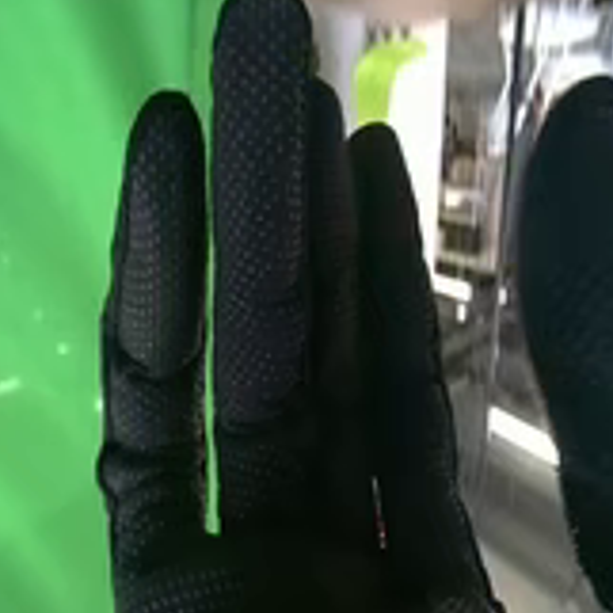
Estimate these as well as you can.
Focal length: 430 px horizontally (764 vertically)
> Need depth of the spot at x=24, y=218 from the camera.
35.9 inches
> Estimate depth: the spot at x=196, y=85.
45.0 inches
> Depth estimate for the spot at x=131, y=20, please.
40.0 inches
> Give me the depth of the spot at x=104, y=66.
38.7 inches
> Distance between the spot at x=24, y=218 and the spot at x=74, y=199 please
3.9 inches
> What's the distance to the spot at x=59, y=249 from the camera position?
37.9 inches
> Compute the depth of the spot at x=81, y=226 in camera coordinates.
38.9 inches
